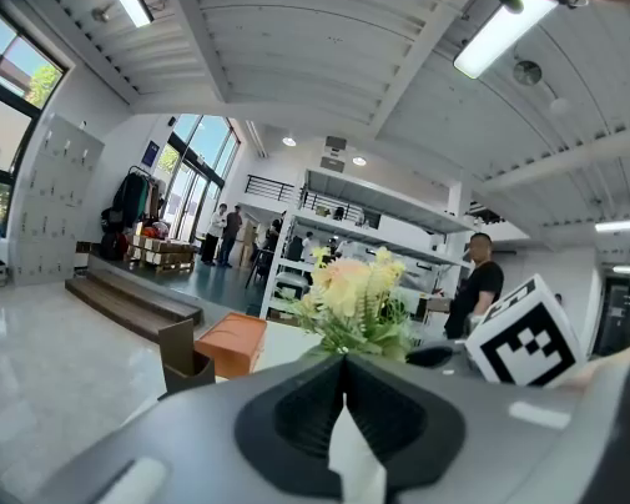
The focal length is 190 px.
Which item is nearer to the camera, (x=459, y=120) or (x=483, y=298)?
(x=483, y=298)

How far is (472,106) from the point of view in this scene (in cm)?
117.9

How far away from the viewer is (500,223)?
138.02 inches

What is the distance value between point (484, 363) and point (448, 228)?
2.339 metres

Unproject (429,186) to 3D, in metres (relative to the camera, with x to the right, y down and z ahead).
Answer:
(4.527, -2.701, 6.524)

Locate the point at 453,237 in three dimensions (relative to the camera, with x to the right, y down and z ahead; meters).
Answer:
(1.759, -0.203, 2.029)

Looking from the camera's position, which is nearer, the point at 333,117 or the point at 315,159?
the point at 333,117

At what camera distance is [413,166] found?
219.4cm

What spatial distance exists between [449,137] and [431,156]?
382 millimetres

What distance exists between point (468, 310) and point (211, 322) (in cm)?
253.9

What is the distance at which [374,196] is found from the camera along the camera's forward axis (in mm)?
1737

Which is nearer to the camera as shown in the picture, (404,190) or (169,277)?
(169,277)

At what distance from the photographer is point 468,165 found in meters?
1.992

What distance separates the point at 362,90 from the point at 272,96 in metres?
1.106

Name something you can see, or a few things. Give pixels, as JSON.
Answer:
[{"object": "flowers", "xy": [353, 296]}]

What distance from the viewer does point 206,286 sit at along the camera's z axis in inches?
102.19

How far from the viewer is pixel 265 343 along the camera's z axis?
60.9 centimetres

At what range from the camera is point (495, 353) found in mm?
83
